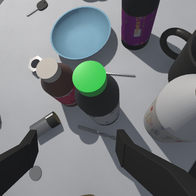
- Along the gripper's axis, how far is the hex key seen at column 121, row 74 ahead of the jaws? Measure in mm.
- 166 mm.
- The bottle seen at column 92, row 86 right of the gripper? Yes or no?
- Yes.
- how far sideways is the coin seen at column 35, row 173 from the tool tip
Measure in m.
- Left by 0.073 m.
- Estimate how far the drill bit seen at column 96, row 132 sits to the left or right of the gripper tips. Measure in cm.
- Right by 3.3 cm.
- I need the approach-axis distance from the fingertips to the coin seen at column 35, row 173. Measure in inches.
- 4.2 in.
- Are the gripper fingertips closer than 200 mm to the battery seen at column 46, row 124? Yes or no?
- Yes.
